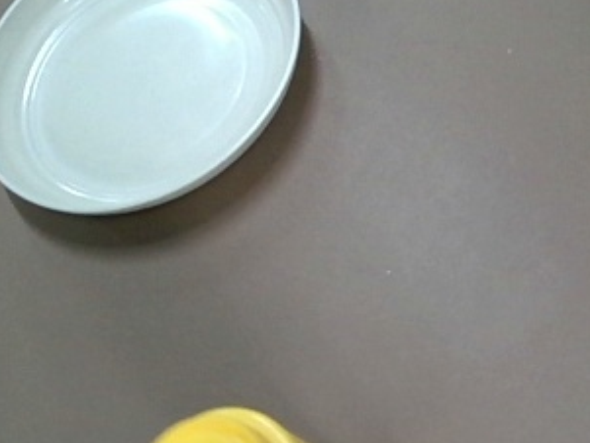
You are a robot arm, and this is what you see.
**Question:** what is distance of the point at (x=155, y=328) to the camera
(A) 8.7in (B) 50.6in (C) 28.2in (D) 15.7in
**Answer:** D

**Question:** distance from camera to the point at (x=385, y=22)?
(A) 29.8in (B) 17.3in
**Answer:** B

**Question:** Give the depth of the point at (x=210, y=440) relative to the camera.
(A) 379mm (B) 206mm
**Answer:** B

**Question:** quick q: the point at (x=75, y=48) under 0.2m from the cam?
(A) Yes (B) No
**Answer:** B

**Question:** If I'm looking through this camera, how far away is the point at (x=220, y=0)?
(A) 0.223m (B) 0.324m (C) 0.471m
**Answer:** C

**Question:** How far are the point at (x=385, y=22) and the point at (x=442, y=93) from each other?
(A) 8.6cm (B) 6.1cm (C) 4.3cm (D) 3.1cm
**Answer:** B

